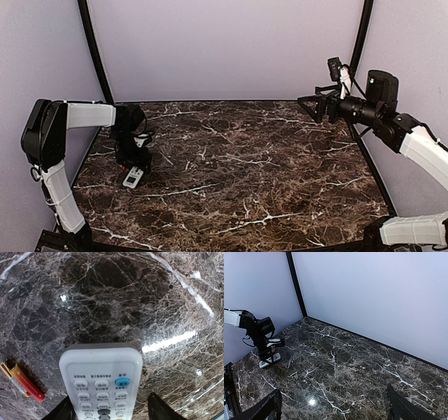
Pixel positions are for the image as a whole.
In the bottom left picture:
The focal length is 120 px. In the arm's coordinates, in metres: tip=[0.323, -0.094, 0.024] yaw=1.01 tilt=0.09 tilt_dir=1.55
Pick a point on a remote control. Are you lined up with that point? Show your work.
Remote control: pixel (102, 374)
Where the gripper would land: (112, 400)
Error right in the picture ≈ -0.007 m
Error up in the picture ≈ 0.039 m
Picture right, in the arm's axes = (cos(yaw), sin(yaw)) = (cos(1.01), sin(1.01)) = (0.532, 0.847)
Picture up, in the arm's axes = (-sin(yaw), cos(yaw)) = (-0.847, 0.532)
Move = error right × picture right + error up × picture up = -0.007 × (0.532, 0.847) + 0.039 × (-0.847, 0.532) = (-0.037, 0.015) m
Target = tip + move = (0.323, -0.094) + (-0.037, 0.015) = (0.286, -0.079) m
Length of the move = √((-0.037)² + 0.015²) = 0.040 m
Lined up (within 0.02 m)? 0.040 ≥ 0.02, so no
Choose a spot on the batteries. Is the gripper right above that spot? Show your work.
Batteries: pixel (24, 383)
Where the gripper would land: (112, 400)
Error right in the picture ≈ -0.080 m
Error up in the picture ≈ 0.015 m
Picture right, in the arm's axes = (cos(yaw), sin(yaw)) = (cos(1.01), sin(1.01)) = (0.532, 0.847)
Picture up, in the arm's axes = (-sin(yaw), cos(yaw)) = (-0.847, 0.532)
Move = error right × picture right + error up × picture up = -0.080 × (0.532, 0.847) + 0.015 × (-0.847, 0.532) = (-0.055, -0.060) m
Target = tip + move = (0.323, -0.094) + (-0.055, -0.060) = (0.268, -0.154) m
Length of the move = √((-0.055)² + (-0.060)²) = 0.081 m
Lined up (within 0.02 m)? 0.081 ≥ 0.02, so no
